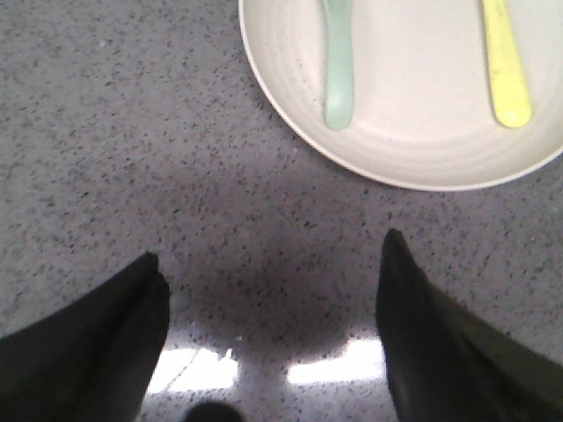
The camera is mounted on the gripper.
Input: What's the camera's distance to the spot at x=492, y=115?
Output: 27.4 centimeters
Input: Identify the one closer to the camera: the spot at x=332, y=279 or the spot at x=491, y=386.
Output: the spot at x=491, y=386
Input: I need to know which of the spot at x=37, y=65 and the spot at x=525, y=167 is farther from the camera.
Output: the spot at x=37, y=65
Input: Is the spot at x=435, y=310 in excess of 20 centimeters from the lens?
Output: no
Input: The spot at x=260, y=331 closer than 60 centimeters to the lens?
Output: yes
